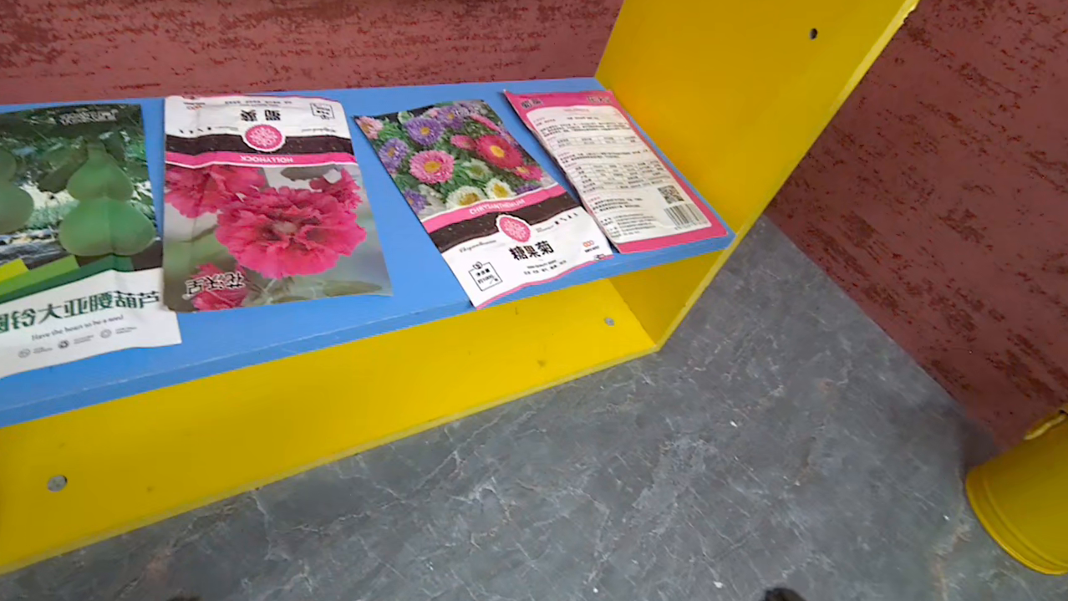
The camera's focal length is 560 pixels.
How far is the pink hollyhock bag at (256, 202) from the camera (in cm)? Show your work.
Physical span ≈ 11.0 cm
Opposite edges: (164, 205), (366, 199)
Span in pixels = √((366 - 164)² + (205 - 199)²) = 202 px
Depth = focal length × physical span / span in pixels = 560 × 11.0 / 202 = 30.5 cm
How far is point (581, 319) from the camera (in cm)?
51.6
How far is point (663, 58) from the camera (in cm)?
45.2
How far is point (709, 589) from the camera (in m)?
0.399
